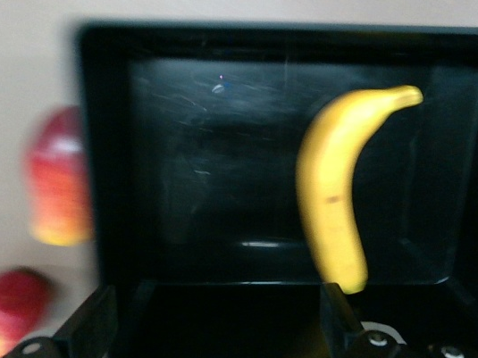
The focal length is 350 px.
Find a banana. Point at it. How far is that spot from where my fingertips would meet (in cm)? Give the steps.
Where the fingertips would meet: at (220, 291), depth: about 16.4 cm
Banana: at (338, 135), depth: about 27.1 cm
Forward = object depth - fingertip depth = 27.1 - 16.4 = 10.7 cm
Right of the fingertips: about 8.5 cm
Down from the fingertips: about -8.2 cm
Straight-line distance = sqrt(forward^2 + right^2 + down^2) = sqrt(10.7^2 + 8.5^2 + (-8.2)^2) = 15.9 cm
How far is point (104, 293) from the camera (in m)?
0.139
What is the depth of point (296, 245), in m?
0.334
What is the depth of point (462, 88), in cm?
30.0
